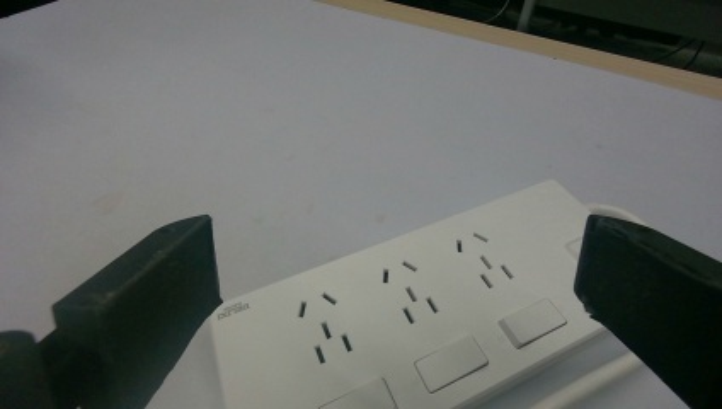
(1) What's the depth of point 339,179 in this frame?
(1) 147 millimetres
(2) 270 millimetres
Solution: 2
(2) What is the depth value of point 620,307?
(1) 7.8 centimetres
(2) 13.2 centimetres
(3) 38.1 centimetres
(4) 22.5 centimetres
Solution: 1
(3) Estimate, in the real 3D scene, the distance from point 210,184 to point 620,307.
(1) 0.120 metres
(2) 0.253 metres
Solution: 2
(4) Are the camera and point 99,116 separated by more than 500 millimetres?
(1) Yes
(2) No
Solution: 2
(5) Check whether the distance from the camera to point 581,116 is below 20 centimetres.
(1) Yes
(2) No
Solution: 2
